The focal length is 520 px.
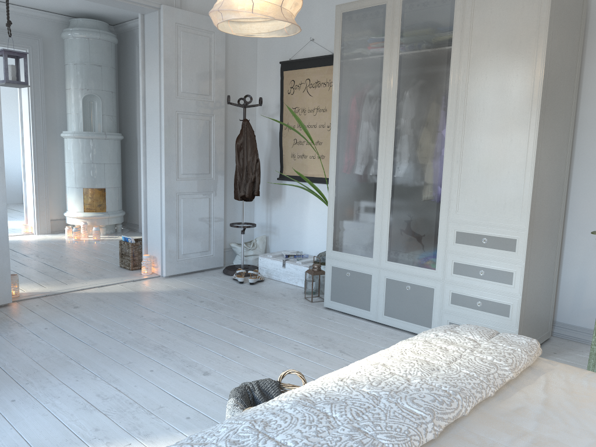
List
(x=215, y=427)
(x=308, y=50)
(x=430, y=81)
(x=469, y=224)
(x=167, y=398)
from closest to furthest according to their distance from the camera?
(x=215, y=427) → (x=167, y=398) → (x=469, y=224) → (x=308, y=50) → (x=430, y=81)

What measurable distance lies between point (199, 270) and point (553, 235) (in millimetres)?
3127

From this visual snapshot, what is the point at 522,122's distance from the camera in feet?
9.18

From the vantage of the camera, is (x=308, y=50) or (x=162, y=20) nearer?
(x=162, y=20)

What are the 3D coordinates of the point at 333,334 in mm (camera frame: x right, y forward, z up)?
(228, 3336, -659)

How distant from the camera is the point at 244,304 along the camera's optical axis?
3957 mm

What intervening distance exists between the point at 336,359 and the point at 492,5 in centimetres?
216

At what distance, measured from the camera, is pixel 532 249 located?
2934 mm

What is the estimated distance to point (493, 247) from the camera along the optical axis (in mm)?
2975

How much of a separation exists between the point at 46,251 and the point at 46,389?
3612mm

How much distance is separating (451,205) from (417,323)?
0.81 m

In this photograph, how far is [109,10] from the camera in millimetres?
6328

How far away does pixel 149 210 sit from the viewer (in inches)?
187

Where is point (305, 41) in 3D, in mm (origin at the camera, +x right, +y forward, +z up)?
(67, 4767, 1773)

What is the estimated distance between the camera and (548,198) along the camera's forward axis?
3022mm

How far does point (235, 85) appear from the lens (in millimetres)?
5070

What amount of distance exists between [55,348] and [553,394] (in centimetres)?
263

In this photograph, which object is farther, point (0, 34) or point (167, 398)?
point (0, 34)

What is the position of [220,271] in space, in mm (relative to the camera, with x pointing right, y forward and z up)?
(-753, 5004, -374)

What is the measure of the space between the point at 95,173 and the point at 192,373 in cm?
469

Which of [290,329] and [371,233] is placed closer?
[290,329]

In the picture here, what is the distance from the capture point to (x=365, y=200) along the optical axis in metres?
6.37

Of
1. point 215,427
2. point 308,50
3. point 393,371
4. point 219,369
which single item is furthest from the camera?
point 308,50
